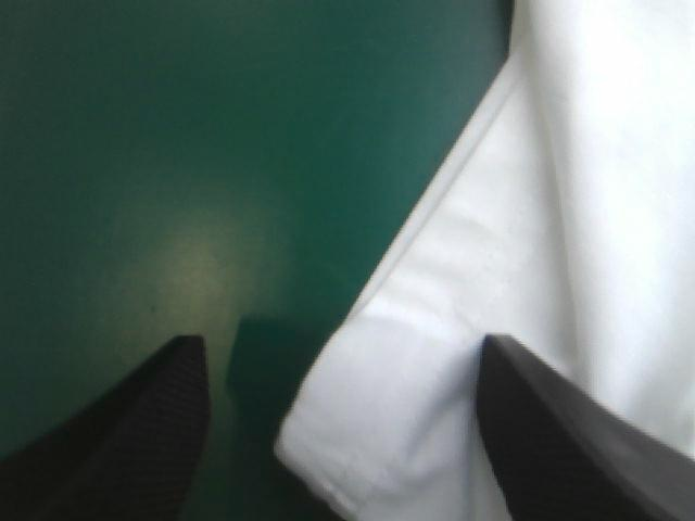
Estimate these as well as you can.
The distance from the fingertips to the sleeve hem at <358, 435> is 1.6 centimeters.
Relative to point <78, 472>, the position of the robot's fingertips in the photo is higher.
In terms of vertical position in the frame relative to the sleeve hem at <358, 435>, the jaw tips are further up.
